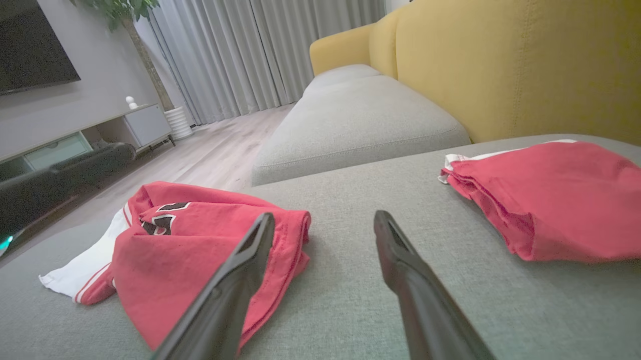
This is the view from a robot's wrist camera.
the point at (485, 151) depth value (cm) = 36
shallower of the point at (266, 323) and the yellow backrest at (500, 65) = point at (266, 323)
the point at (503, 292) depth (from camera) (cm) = 16
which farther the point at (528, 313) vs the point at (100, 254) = point at (100, 254)
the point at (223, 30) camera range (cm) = 314
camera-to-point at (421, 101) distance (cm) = 73
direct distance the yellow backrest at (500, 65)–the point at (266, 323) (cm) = 59
